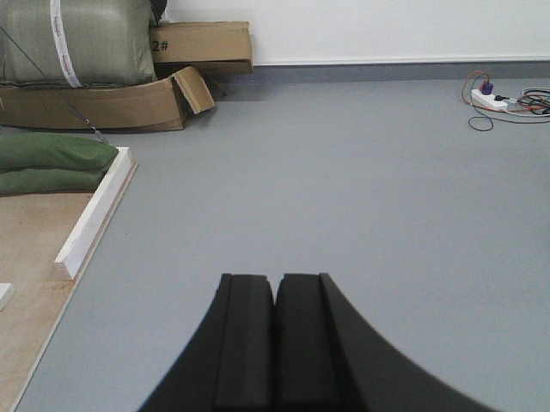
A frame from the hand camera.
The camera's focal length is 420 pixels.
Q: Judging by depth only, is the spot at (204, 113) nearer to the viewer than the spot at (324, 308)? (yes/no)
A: No.
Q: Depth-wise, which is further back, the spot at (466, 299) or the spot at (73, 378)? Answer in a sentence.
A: It would be the spot at (466, 299).
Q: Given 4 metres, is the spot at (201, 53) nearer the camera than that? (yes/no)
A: Yes.
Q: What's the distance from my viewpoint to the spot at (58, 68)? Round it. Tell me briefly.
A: Depth: 1.8 metres.
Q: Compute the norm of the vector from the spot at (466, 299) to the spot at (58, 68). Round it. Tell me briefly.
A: Close to 1.8 metres.
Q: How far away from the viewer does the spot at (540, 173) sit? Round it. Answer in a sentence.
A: Its depth is about 1.7 metres.
